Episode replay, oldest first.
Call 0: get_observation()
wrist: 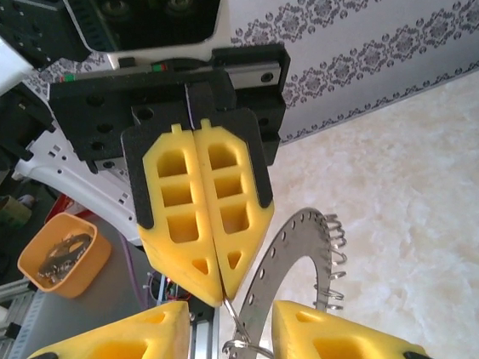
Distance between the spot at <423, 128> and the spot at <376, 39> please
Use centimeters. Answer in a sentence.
Measured in 3D, the distance from the spot at <423, 128> to the spot at <376, 39> is 19.4cm.

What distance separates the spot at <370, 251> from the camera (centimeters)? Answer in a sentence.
In camera coordinates, the spot at <370, 251> has a depth of 47.9cm.

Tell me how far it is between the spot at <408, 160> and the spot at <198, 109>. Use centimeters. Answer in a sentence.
The Euclidean distance from the spot at <408, 160> to the spot at <198, 109> measures 51.4cm.

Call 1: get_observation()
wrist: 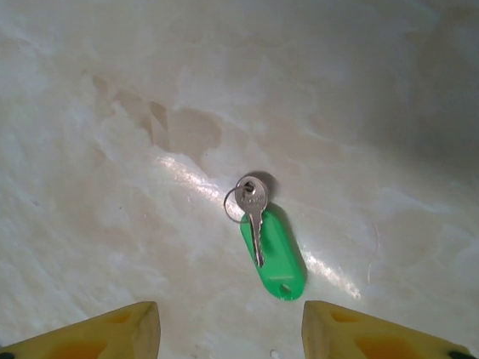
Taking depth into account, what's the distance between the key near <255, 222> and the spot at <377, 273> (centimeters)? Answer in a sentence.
A straight line from the key near <255, 222> to the spot at <377, 273> would be 5.7cm long.

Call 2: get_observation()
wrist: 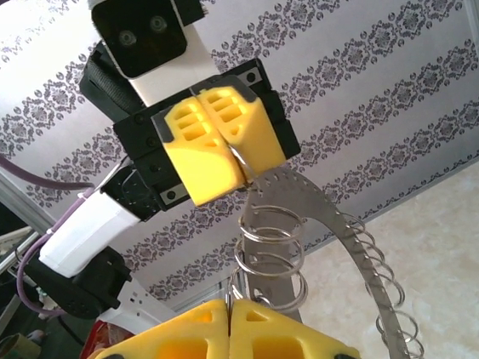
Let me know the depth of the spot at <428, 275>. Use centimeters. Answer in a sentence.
The spot at <428, 275> appears at a camera distance of 61.3cm.

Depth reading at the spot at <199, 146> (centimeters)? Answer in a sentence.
In camera coordinates, the spot at <199, 146> has a depth of 14.5cm.

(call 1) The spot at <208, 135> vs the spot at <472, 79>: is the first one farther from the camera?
yes

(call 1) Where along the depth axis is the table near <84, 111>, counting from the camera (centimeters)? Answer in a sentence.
The camera sees the table near <84, 111> at a depth of 17.8cm.

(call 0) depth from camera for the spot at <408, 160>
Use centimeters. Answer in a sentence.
Relative to the camera, the spot at <408, 160> sits at a depth of 55.3cm.

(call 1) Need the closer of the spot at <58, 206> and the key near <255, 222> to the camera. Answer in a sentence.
Looking at the spot at <58, 206> and the key near <255, 222>, the camera sits closer to the key near <255, 222>.

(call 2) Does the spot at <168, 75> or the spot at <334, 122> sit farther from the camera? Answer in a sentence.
Given the spot at <168, 75> and the spot at <334, 122>, the farther one from the lens is the spot at <334, 122>.

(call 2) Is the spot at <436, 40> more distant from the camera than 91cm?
no

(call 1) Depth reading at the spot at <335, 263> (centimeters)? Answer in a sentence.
The distance from the camera to the spot at <335, 263> comes out to 15.0cm.

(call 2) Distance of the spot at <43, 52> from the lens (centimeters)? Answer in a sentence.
The picture puts the spot at <43, 52> at a depth of 62.1cm.

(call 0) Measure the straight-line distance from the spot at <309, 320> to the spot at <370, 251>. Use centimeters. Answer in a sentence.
The distance from the spot at <309, 320> to the spot at <370, 251> is 44.0cm.

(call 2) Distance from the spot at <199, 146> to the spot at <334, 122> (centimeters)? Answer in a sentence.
distance from the spot at <334, 122> to the spot at <199, 146> is roughly 65.6cm

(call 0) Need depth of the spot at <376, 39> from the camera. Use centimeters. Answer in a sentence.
The camera sees the spot at <376, 39> at a depth of 64.0cm.

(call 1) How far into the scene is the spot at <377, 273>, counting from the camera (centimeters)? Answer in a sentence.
The depth of the spot at <377, 273> is 14.5cm.

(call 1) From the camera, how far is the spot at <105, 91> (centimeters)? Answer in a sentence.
The distance from the camera to the spot at <105, 91> comes out to 16.9cm.

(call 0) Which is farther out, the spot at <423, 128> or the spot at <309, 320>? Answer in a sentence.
Given the spot at <423, 128> and the spot at <309, 320>, the farther one from the lens is the spot at <423, 128>.

